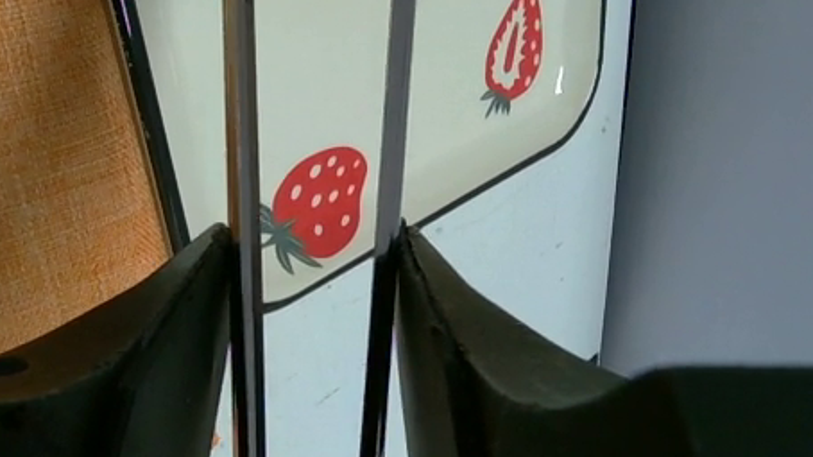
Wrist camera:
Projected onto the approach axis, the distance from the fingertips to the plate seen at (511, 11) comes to 19.6 centimetres.
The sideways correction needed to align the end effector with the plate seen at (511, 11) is 8.8 centimetres right.
